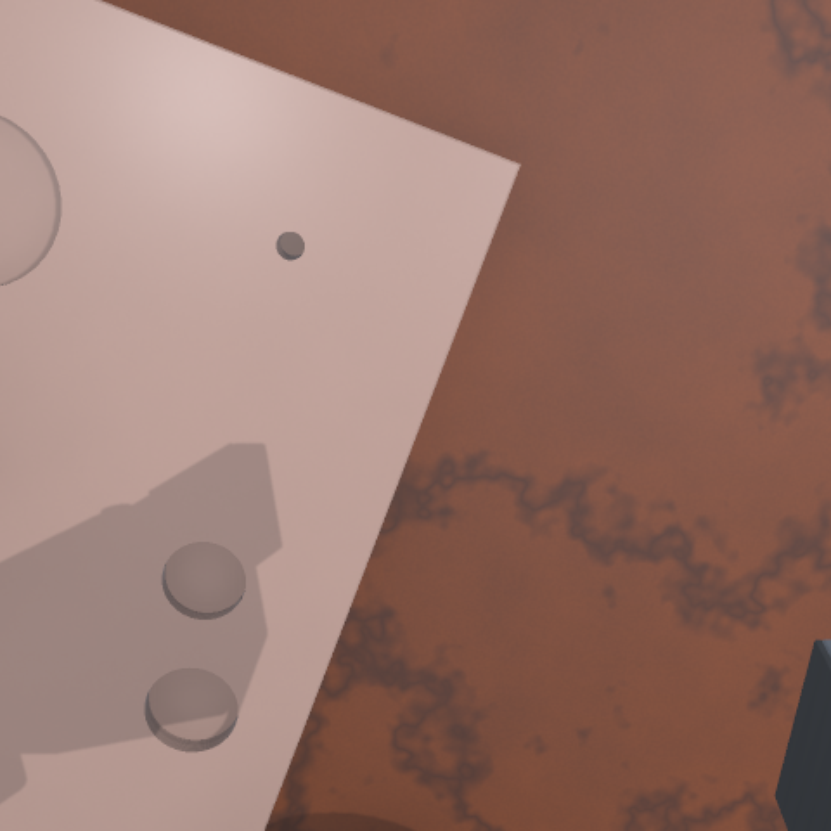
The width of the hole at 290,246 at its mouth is 0.6cm.
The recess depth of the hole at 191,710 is 0.5cm.
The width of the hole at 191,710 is 2.1cm.
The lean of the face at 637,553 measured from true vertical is 90 degrees.
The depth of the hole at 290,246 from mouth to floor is 1.2cm.
